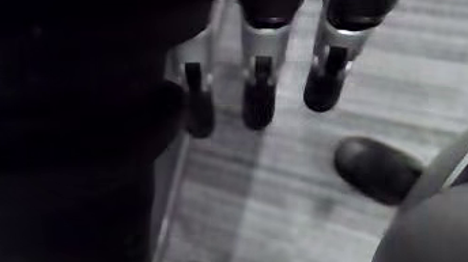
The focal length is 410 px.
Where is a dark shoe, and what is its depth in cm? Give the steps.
Position in the image: (382, 173)
Opposite edges: (363, 191), (386, 145)
Size in pixels = sqrt((386 - 363)^2 + (191 - 145)^2) = 51 px
Real size: about 6.9 cm
Depth = focal length * real size / size in pixels = 410 * 6.9 / 51 = 55.5 cm
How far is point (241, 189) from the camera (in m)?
0.606
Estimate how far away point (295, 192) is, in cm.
58.3
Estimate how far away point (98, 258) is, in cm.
7.1
